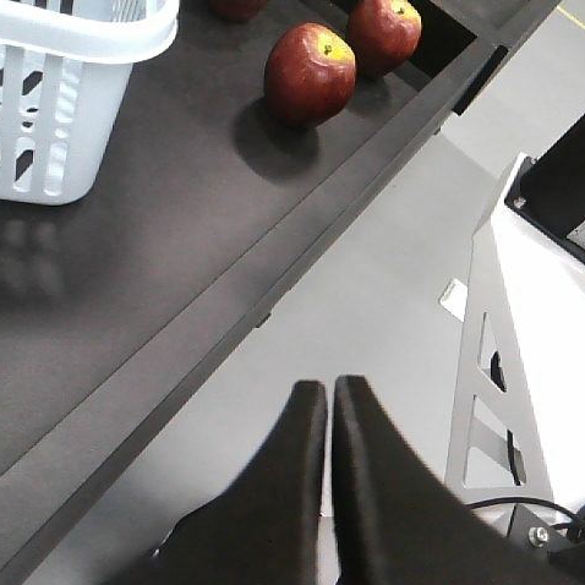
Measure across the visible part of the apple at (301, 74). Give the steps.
Real size: about 7.9 cm
Edge pixels: (264, 74), (355, 74)
Size in pixels = 355 - 264 = 91 px
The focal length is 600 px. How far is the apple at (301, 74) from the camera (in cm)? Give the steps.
Distance from the camera = focal length * real size / size in pixels = 600 * 7.9 / 91 = 52.1 cm
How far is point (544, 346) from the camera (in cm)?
40.7
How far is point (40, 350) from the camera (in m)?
0.327
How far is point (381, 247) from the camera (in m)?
1.631
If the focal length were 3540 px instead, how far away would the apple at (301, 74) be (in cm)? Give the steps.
Distance from the camera = focal length * real size / size in pixels = 3540 * 7.9 / 91 = 307.3 cm
